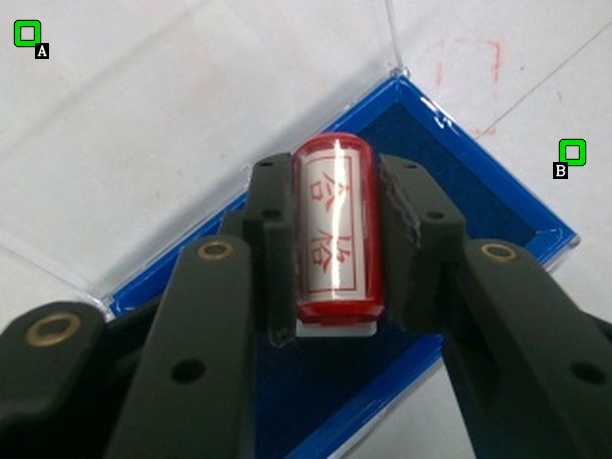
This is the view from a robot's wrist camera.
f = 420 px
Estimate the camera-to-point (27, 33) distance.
~19.6 cm
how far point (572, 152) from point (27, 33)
~24.5 cm
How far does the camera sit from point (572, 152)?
~15.5 cm
